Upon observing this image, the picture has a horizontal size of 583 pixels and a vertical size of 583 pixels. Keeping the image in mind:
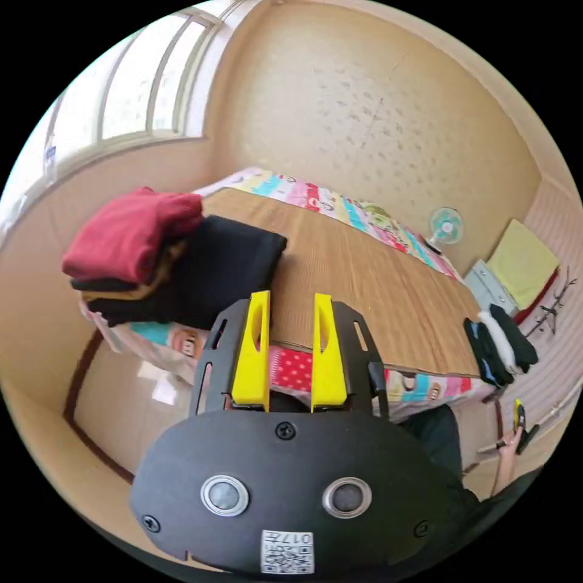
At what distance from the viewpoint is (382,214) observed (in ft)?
4.67

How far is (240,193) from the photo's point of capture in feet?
3.18

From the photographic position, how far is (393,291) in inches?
27.38

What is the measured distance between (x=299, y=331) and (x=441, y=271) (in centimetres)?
147.6

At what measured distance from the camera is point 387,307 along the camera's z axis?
60.7 centimetres

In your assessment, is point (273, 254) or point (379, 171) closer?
point (273, 254)

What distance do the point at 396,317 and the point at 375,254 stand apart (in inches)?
17.78

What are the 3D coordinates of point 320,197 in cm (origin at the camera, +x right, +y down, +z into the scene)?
(23.3, -87.1, 135.1)

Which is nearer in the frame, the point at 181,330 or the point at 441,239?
the point at 181,330

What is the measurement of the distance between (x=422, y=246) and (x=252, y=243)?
1.76 m

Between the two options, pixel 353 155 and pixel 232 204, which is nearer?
pixel 232 204

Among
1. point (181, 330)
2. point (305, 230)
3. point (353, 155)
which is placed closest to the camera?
point (181, 330)

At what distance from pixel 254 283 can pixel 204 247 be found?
0.17 m

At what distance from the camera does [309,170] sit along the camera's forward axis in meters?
1.52

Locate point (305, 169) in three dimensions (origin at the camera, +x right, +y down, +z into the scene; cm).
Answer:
(12.1, -134.3, 152.2)

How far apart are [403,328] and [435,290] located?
0.60 metres

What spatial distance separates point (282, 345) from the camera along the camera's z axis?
40.2cm

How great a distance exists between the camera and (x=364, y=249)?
886mm

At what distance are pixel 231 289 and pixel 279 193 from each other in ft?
3.53

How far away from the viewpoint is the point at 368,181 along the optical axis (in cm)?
147.4

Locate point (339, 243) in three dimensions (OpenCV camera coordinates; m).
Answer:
(0.238, -0.277, 0.843)

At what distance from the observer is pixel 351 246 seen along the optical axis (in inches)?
33.88

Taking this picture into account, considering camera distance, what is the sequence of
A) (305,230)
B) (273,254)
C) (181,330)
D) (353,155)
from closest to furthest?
(181,330) < (273,254) < (305,230) < (353,155)
